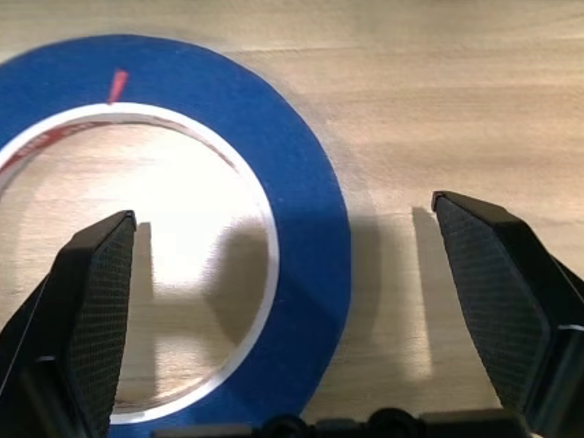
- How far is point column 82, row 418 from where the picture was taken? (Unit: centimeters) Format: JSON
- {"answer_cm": 8.9}
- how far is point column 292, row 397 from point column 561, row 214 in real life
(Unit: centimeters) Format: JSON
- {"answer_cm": 10.3}
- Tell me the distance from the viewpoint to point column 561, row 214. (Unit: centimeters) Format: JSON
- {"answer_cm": 17.8}
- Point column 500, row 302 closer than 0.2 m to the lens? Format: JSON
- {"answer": true}
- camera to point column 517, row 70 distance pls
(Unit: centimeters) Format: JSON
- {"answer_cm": 18.1}
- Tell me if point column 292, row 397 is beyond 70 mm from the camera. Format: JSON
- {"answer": true}
